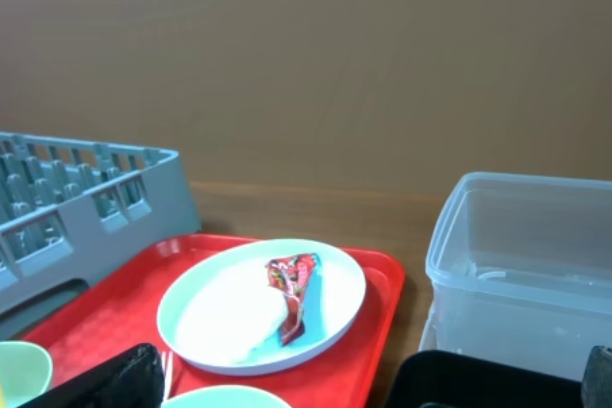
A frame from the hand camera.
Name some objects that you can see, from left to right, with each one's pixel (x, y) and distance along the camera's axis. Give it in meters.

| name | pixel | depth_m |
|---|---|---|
| white plate | [189, 315] | 0.396 |
| red candy wrapper | [292, 276] | 0.436 |

